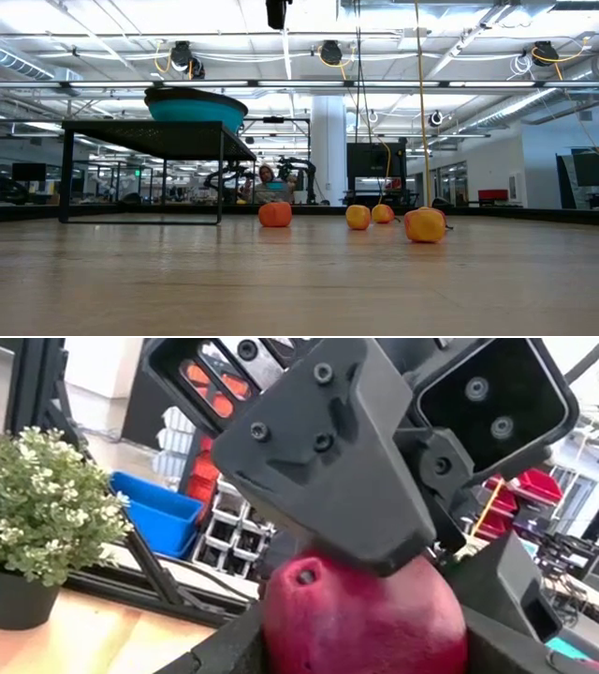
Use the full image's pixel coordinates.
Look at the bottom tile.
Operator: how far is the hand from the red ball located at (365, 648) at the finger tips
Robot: 0.029 metres, roughly.
